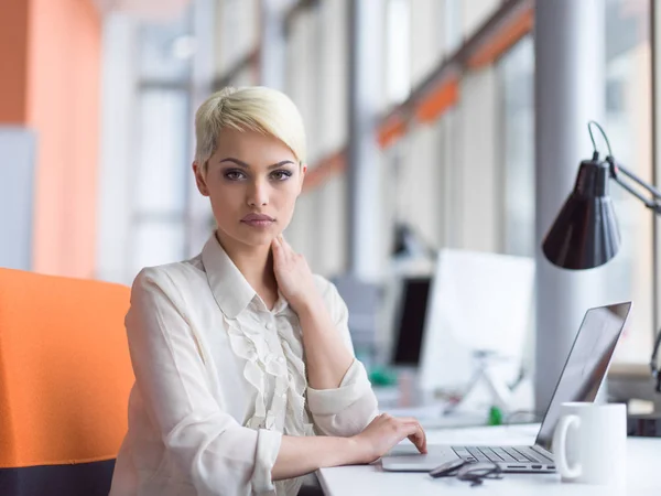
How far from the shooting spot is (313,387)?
1.60 m

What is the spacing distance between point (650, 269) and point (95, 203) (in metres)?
7.45

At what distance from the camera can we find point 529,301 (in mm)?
2703

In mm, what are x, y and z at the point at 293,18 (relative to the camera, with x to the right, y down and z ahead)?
(-376, -2342, 9000)

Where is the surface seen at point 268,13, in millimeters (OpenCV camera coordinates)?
(-634, -2383, 8984)

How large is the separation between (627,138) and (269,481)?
2172 mm

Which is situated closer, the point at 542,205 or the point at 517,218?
the point at 542,205

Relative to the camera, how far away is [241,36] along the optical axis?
11336 millimetres

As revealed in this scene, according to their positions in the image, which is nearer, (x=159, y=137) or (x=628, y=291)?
(x=628, y=291)

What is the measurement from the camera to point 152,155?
1135cm

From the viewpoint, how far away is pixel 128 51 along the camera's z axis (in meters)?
10.8

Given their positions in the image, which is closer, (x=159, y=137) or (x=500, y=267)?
(x=500, y=267)

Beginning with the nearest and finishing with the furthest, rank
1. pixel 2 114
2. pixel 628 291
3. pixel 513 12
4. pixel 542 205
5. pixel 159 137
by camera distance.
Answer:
1. pixel 542 205
2. pixel 628 291
3. pixel 513 12
4. pixel 2 114
5. pixel 159 137

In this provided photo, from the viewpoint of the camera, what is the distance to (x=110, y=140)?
10094 millimetres

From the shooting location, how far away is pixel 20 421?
1506 millimetres

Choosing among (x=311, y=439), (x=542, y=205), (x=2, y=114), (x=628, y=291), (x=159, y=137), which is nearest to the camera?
(x=311, y=439)

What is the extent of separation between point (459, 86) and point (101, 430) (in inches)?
136

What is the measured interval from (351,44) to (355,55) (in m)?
0.09

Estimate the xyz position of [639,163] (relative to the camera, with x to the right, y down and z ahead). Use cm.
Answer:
(104, -28, 298)

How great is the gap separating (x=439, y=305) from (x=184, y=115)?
946cm

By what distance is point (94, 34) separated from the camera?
28.0 feet

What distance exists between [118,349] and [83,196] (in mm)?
6750

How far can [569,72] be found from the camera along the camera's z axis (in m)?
2.28
